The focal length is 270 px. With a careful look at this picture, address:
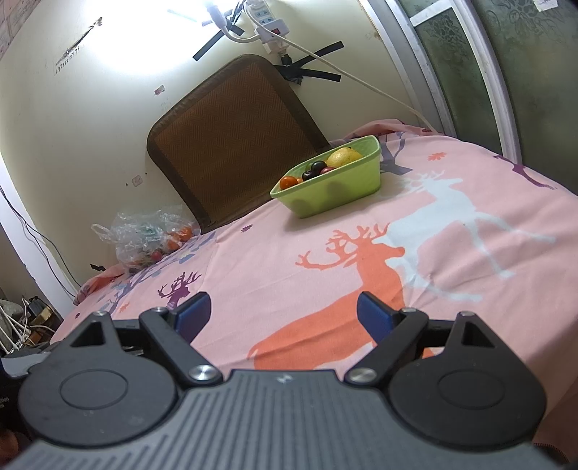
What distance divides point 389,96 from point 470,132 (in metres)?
0.217

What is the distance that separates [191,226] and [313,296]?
547 millimetres

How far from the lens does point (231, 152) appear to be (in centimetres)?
62.4

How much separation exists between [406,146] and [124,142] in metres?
0.703

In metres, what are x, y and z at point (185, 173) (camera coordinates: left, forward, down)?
(0.253, 0.653, -0.150)

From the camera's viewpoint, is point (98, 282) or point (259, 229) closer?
point (259, 229)

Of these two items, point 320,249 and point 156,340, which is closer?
point 156,340

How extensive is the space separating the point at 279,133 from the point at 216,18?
0.314 meters

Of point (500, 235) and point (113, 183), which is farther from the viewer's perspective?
point (113, 183)

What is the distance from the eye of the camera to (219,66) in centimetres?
55.3

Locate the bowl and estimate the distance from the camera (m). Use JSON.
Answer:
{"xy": [329, 188], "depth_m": 0.351}

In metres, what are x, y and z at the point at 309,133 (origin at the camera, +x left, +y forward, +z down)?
(-0.062, 0.599, -0.229)

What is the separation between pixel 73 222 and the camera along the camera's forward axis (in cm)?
73.0

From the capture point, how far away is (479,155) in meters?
0.281

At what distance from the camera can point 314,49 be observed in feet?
1.753

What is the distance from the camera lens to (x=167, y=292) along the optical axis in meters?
0.414

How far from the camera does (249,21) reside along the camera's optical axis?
496 mm

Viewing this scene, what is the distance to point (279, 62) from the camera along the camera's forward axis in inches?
21.44
